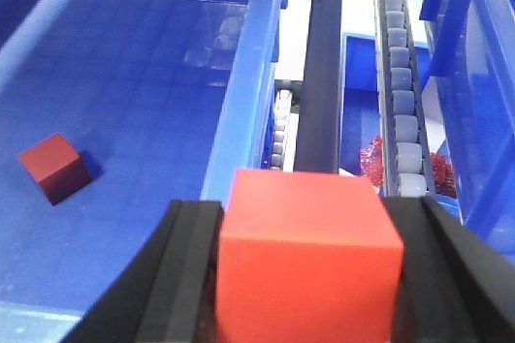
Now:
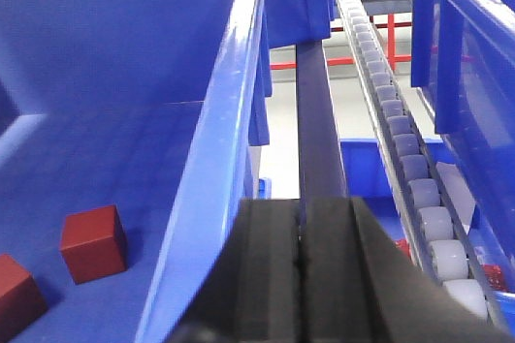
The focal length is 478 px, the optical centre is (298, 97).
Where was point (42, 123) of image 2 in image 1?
[69, 1]
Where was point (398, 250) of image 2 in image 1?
on the gripper
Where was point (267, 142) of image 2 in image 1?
[276, 62]
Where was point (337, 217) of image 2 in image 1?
on the gripper
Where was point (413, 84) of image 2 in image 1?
[422, 17]
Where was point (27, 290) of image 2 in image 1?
[70, 171]
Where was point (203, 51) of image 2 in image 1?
out of view
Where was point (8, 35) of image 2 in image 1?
out of view
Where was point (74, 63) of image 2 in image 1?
out of view
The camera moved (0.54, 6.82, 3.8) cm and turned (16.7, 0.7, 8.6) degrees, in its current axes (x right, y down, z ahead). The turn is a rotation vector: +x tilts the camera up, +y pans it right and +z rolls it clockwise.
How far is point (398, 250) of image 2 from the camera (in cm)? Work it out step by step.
In image 1: it moves with the camera, so can't triangulate
Estimated depth ≈ 8.7 cm
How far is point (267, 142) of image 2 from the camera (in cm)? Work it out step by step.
In image 1: (276, 62)
Lens distortion: small
Corrected for the turn = (276, 62) rotated by (-16.7, -0.7, -8.6) degrees = (275, 207)
Disparity in y = 207 - 142 = 65 px
Pixels from centre = 207 - 97 = 110 px
Depth = (focal length × move down - pixels from centre × move ahead) / disparity = (478 × 6.82 - 110 × 3.8) / 65 = (3259.96 - 418) / 65 = 2841.96 / 65 = 43.7 cm
